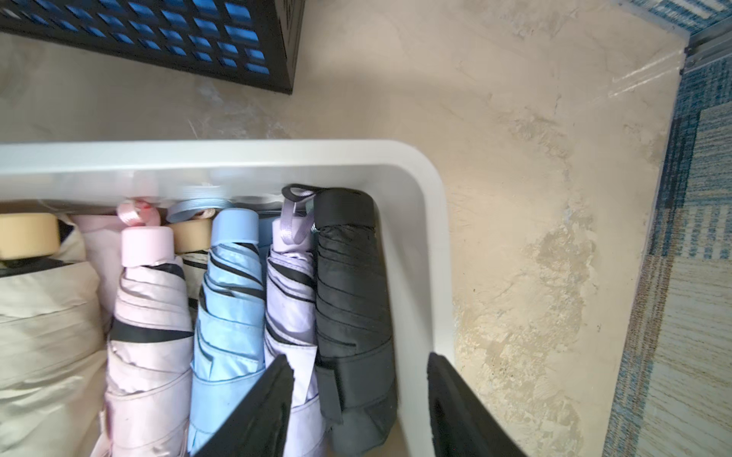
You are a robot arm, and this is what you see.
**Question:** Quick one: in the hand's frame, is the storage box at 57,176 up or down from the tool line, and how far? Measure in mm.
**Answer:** Up: 56mm.

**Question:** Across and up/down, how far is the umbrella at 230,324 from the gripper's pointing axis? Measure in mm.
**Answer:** Left: 87mm, then down: 40mm.

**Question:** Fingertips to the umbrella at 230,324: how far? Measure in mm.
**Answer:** About 113mm.

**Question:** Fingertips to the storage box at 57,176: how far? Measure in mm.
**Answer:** About 151mm.

